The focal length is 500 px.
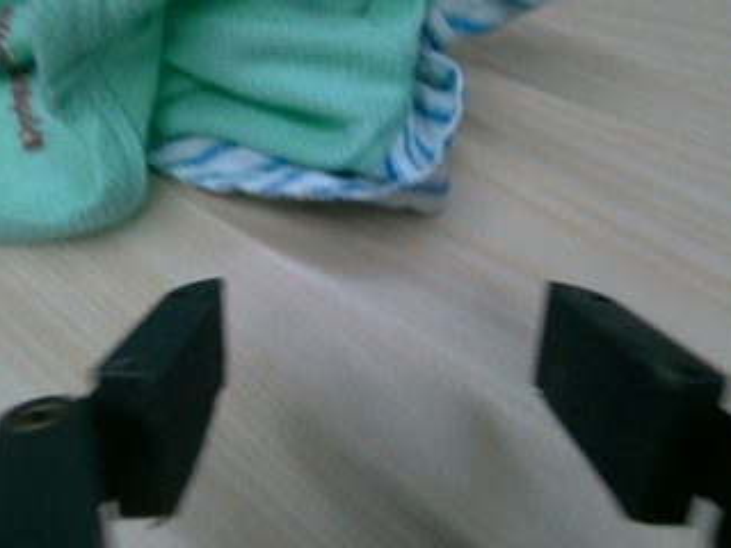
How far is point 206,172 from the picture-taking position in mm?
156

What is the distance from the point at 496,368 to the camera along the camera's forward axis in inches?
5.17

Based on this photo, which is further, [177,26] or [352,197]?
[177,26]

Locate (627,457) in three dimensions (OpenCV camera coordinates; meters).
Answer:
(0.039, 0.027, 0.076)

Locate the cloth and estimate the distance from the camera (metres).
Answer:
(76,103), 0.142 metres

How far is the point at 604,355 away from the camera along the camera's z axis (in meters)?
0.081

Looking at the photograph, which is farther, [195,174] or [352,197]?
[195,174]

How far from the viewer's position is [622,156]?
0.169 m

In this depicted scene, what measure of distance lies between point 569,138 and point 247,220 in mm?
112

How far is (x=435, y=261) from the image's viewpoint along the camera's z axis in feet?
0.482

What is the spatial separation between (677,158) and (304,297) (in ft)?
0.428

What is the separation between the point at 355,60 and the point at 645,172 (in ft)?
0.327

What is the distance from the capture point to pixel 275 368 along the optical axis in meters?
0.129

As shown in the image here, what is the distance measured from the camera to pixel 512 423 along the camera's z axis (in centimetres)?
12.4

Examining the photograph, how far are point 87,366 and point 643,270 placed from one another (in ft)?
0.514

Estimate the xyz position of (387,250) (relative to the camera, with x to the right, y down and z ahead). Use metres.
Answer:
(0.006, -0.007, 0.148)

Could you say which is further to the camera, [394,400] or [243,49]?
[243,49]

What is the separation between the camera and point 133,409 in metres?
0.060
